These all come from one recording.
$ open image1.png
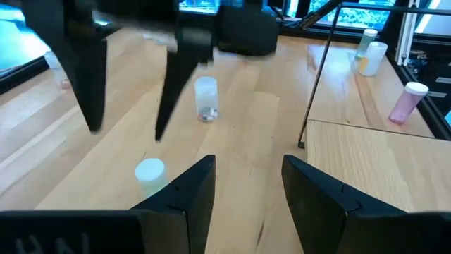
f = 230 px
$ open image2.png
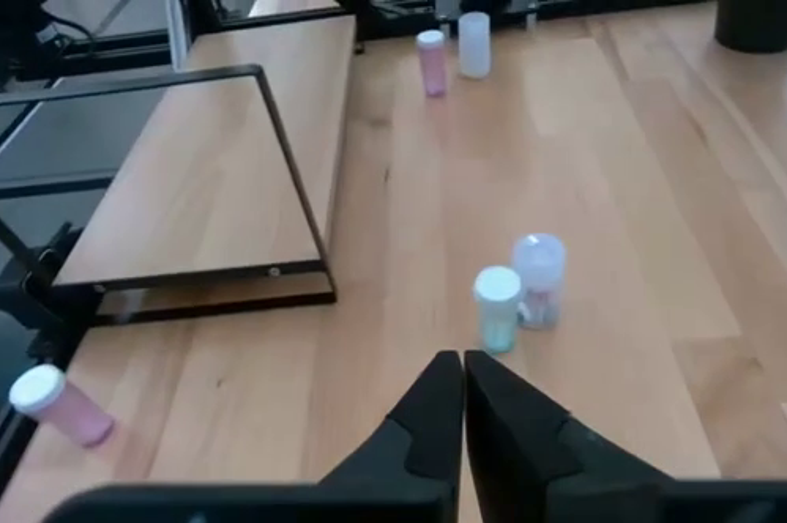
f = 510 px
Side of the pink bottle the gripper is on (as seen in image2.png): right
